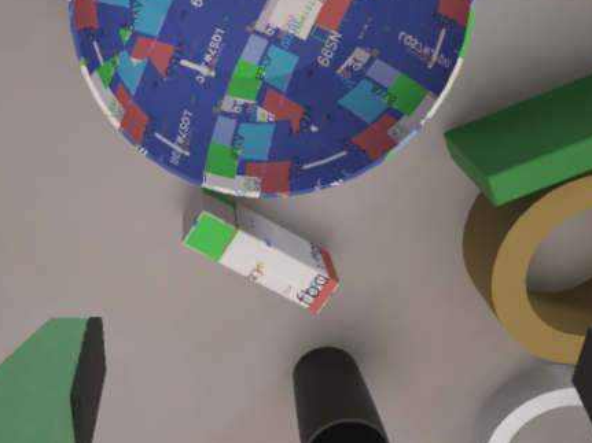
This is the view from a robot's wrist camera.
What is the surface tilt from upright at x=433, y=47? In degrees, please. 24
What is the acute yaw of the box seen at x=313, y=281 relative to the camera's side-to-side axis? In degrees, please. 33
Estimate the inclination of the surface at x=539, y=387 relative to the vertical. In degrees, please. 1
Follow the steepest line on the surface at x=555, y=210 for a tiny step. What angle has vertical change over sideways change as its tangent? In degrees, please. 0
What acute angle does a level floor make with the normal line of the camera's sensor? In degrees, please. 65
